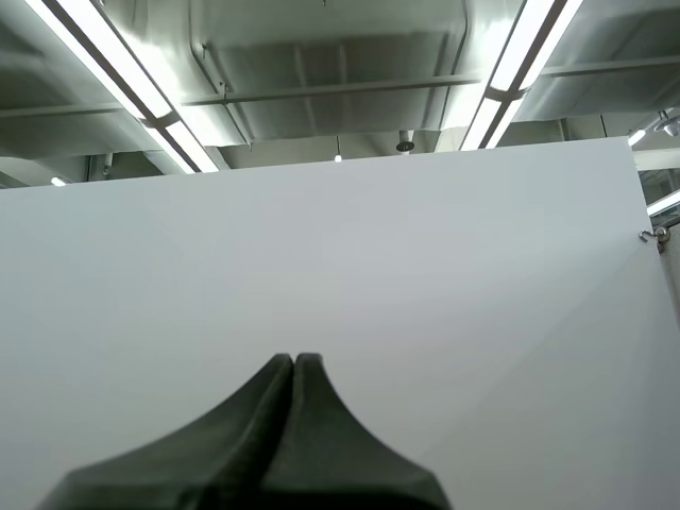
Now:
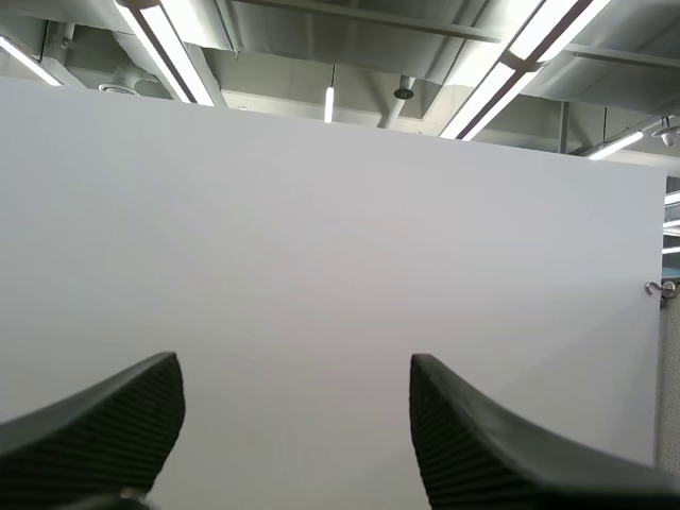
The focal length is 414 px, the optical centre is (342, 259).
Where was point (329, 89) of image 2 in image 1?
[337, 157]
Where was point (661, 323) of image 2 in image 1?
[665, 266]
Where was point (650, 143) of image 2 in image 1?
[656, 138]
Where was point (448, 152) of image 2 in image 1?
[439, 164]
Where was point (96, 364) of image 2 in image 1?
[185, 390]
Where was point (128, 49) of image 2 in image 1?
[157, 163]
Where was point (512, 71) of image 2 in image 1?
[499, 103]
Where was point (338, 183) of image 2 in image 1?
[354, 206]
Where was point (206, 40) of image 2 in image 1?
[222, 140]
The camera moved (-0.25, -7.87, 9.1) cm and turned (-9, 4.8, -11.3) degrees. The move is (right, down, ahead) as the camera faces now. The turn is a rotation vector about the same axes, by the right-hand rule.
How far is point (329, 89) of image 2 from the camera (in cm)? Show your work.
In image 1: (337, 157)
Lens distortion: small
Corrected for the turn = (337, 157) rotated by (9, -4.8, 11.3) degrees = (329, 82)
Disparity in y = 82 - 89 = -7 px, too small to triangulate
Estimated depth ≈ 286.3 cm
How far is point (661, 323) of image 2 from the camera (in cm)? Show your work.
In image 1: (665, 266)
Lens distortion: small
Corrected for the turn = (665, 266) rotated by (9, -4.8, 11.3) degrees = (611, 259)
Disparity in y = 259 - 323 = -64 px
Pixels from centre = 259 - 259 = 0 px
Depth = (focal length * move down - pixels from centre * move ahead) / disparity = (414 * (-7.87) - 0 * 9.1) / (-64) = (-3258.18 - 0) / (-64) = -3258.18 / (-64) = 50.9 cm
